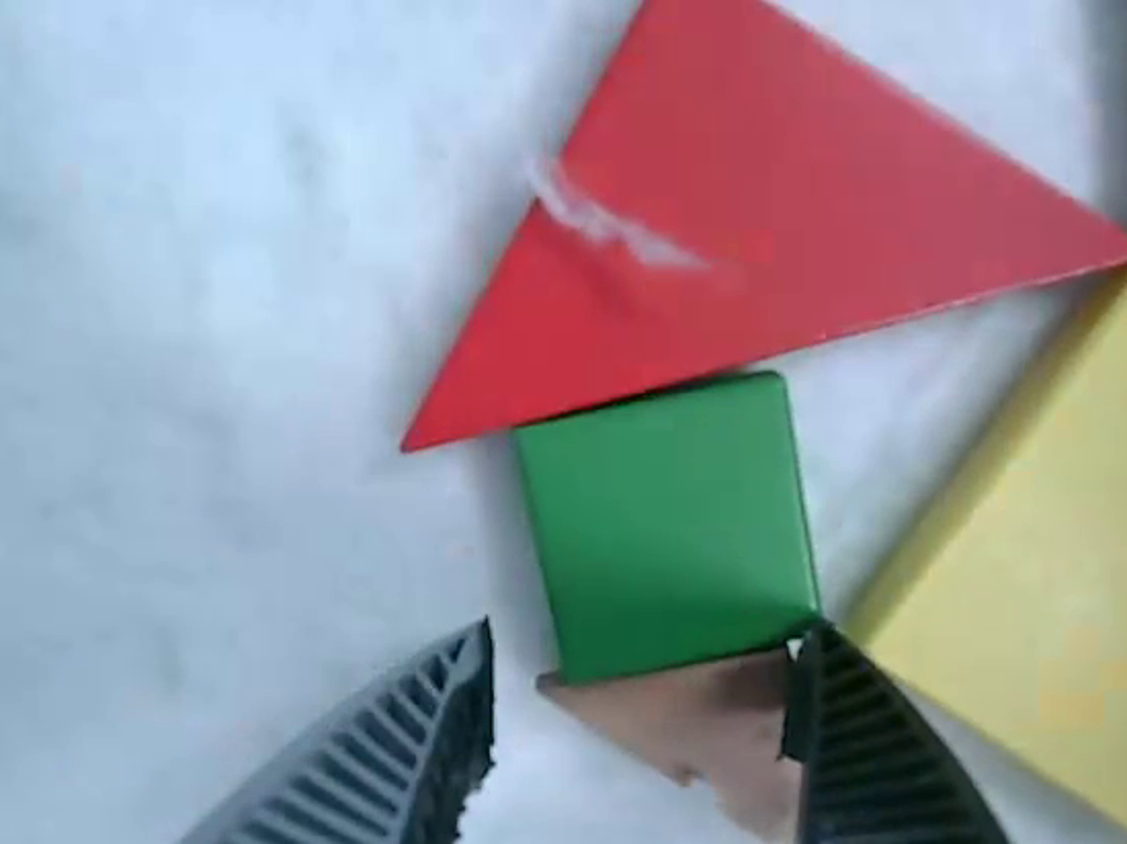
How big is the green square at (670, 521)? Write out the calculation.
Real size ≈ 3.5 cm
Edge pixels: (645, 395), (698, 663)
Size in pixels = √((698 - 645)² + (663 - 395)²) = 273 px
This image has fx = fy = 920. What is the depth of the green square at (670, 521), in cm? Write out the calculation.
Depth = focal length · real size / size in pixels = 920 · 3.5 / 273 = 11.8 cm
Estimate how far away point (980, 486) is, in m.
0.119
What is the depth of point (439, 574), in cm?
12.7
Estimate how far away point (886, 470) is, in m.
0.124
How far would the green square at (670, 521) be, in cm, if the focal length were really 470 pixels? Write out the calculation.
Depth = focal length · real size / size in pixels = 470 · 3.5 / 273 = 6.0 cm
